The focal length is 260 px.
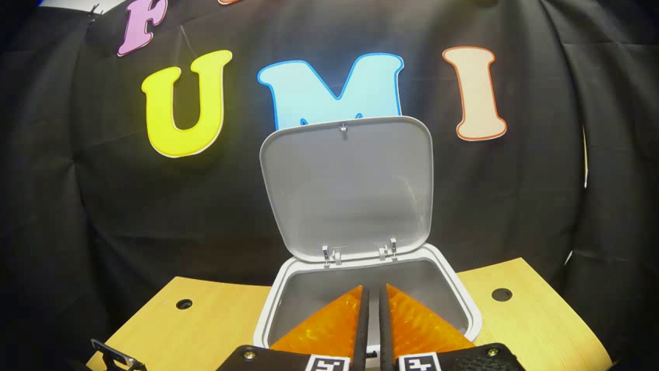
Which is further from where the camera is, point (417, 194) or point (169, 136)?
point (169, 136)

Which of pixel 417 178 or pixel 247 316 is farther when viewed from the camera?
pixel 247 316

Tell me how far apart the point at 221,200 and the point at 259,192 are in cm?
11.6

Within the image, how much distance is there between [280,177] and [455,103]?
0.487 m

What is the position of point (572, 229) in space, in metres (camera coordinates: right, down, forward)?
(0.859, 0.192, 0.570)

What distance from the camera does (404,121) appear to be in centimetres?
25.5

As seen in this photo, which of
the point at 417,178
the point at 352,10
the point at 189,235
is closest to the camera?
the point at 417,178

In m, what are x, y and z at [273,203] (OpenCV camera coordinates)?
(-0.070, 0.024, 0.304)

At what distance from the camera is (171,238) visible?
66.1 cm

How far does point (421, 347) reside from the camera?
7.4cm

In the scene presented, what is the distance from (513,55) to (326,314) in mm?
802

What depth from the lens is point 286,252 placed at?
641mm

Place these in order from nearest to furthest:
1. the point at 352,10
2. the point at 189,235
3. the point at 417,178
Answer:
the point at 417,178 → the point at 352,10 → the point at 189,235

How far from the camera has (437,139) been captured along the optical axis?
555 mm

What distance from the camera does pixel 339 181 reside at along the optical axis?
0.286 m

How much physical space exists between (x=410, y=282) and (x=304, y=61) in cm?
55.7

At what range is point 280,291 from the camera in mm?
261

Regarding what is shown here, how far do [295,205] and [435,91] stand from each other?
466 mm

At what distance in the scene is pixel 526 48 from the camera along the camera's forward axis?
1.517 feet

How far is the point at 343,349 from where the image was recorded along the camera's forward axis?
3.15 inches

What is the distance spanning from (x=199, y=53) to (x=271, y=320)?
0.714m

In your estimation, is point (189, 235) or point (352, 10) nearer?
point (352, 10)

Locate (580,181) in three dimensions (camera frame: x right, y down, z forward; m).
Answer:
(0.842, -0.013, 0.528)
